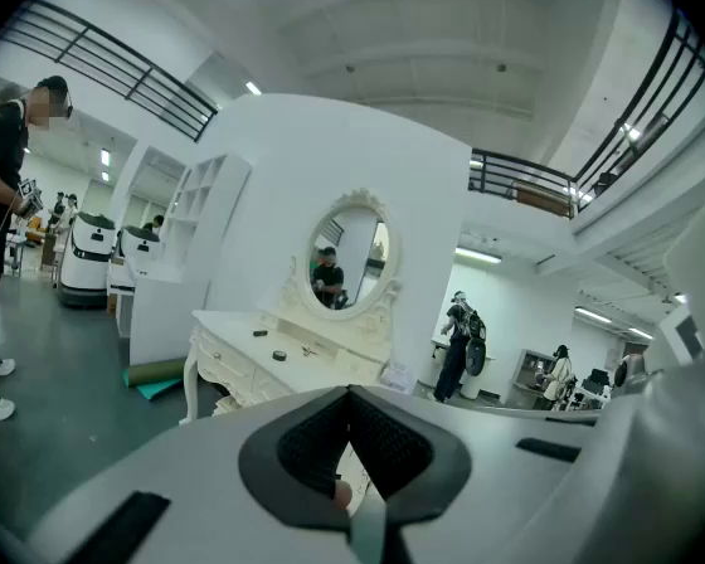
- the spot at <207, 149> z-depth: 210.5cm
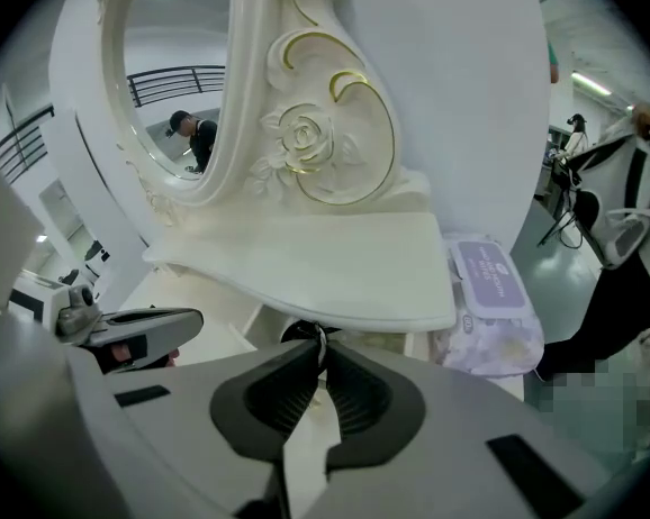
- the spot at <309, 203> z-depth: 21.3cm
